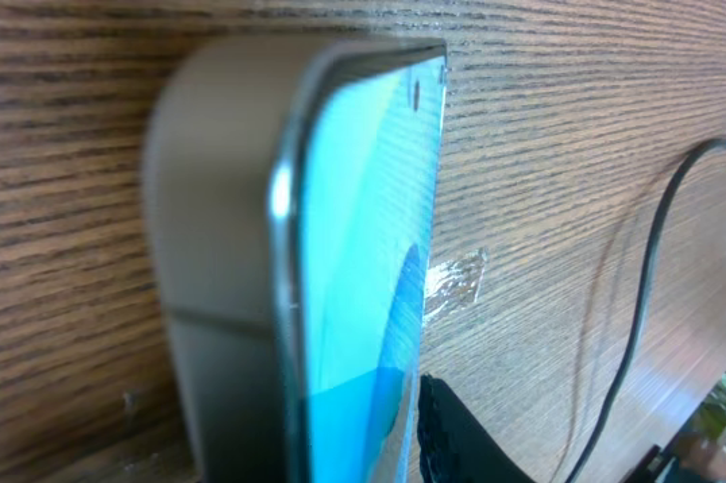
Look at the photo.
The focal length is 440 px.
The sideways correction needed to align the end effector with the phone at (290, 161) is 11 mm left.
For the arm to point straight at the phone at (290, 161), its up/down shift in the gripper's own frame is 56 mm up.
